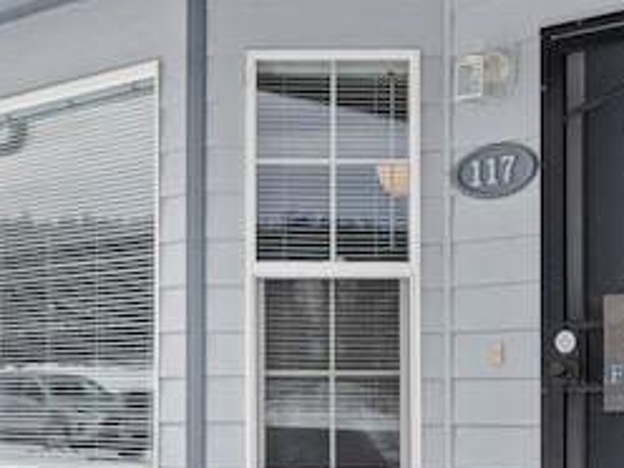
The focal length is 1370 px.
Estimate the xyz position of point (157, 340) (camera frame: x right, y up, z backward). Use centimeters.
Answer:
(-53, -36, -463)

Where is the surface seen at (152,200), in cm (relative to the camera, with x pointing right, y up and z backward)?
(-55, 12, -472)

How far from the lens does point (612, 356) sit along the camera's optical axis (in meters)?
4.12

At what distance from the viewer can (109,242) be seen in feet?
16.0

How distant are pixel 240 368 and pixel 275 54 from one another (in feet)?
3.40

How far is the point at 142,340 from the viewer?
472 cm

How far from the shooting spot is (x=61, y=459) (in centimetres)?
499

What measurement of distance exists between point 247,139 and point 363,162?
1.26 feet

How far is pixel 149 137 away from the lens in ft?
15.6

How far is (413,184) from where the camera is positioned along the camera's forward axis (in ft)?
14.7

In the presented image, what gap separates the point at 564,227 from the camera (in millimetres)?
4271

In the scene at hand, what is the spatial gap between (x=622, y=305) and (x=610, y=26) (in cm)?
83

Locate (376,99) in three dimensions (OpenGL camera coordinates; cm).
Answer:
(21, 44, -456)

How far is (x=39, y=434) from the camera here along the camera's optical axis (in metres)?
5.08

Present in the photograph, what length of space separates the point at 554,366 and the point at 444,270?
0.48 m

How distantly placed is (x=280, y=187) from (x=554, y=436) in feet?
3.89

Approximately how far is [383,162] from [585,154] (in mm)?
637

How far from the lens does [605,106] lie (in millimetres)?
4282
